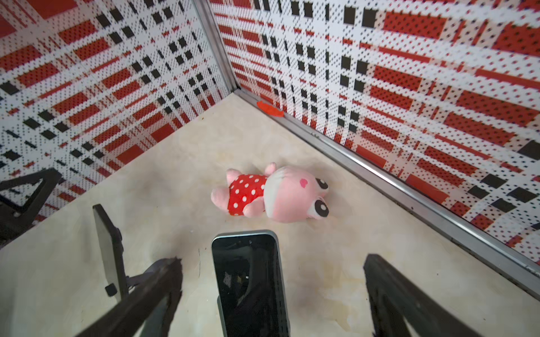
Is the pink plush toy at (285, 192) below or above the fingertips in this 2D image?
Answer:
Above.
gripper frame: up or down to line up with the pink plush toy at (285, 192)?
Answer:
Down.
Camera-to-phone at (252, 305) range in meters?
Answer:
Around 0.202 m.
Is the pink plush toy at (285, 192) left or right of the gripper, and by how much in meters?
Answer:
Right: 0.023 m.
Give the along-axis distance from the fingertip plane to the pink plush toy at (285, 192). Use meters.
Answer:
Around 0.190 m.
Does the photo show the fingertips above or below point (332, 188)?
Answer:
Below.
